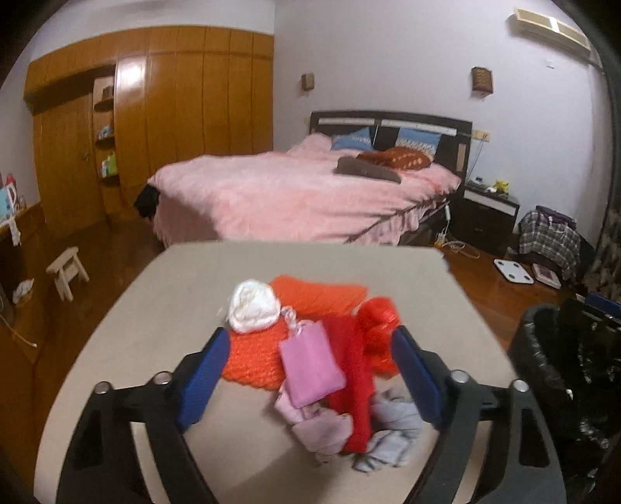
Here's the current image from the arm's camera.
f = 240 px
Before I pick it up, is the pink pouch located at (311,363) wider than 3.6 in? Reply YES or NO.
NO
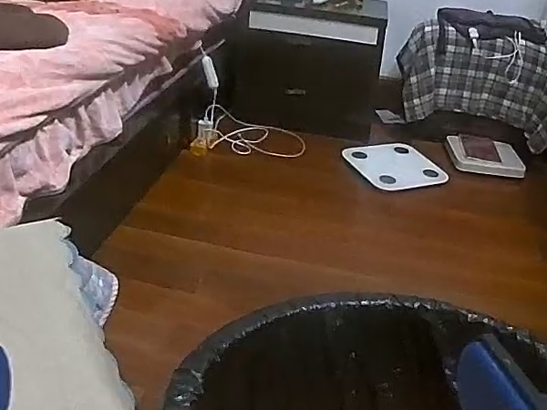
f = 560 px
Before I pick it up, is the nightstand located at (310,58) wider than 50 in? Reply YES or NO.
NO
